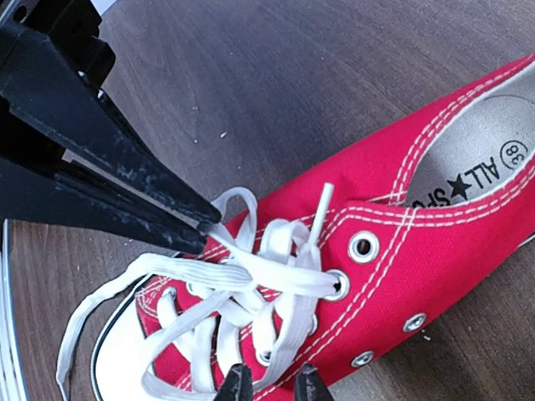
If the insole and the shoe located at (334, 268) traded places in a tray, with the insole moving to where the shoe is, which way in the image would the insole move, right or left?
Left
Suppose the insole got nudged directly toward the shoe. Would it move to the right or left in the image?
Left
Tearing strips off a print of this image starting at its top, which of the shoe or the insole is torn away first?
The insole
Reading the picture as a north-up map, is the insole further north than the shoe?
Yes
